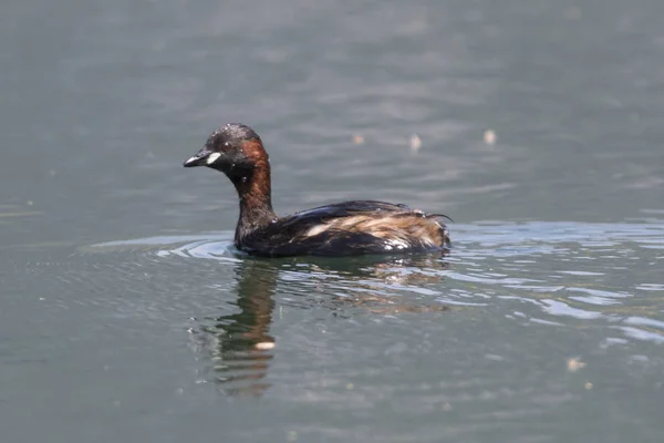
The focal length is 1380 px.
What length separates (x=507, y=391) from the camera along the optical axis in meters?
7.28

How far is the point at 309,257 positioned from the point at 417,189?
374 cm

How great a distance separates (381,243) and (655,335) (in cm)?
366

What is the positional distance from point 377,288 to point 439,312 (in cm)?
104

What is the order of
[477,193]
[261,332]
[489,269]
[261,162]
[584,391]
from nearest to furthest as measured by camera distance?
[584,391] → [261,332] → [489,269] → [261,162] → [477,193]

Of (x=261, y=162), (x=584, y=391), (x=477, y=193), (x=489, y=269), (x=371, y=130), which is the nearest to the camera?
(x=584, y=391)

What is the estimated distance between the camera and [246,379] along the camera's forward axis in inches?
303

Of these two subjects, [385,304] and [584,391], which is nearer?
[584,391]

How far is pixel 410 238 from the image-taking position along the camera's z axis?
456 inches

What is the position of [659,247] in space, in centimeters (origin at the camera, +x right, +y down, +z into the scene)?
(268, 21, 1132)

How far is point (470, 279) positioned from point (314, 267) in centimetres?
149

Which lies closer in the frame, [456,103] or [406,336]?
[406,336]

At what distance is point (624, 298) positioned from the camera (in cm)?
934

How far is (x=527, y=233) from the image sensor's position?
12.3 metres

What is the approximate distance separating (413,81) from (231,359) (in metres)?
13.3

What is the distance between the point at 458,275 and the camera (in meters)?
10.4

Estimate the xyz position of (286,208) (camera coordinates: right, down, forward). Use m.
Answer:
(-0.49, -0.14, 14.76)

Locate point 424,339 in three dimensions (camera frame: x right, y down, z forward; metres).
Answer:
(0.56, 0.71, 8.33)

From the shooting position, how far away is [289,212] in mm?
14555

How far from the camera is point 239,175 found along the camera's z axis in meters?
12.6

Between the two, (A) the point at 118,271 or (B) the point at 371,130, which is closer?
(A) the point at 118,271

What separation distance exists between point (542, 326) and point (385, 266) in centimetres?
265

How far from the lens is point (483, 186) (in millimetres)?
15227
